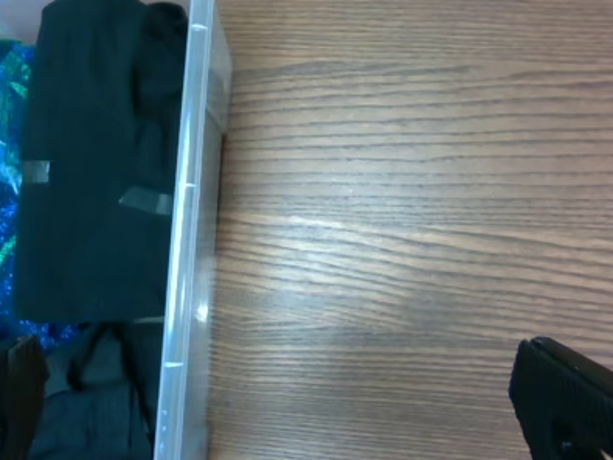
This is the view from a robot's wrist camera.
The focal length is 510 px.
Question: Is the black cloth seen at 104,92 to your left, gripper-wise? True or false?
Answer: true

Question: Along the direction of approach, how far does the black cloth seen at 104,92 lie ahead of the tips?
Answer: approx. 21.6 cm

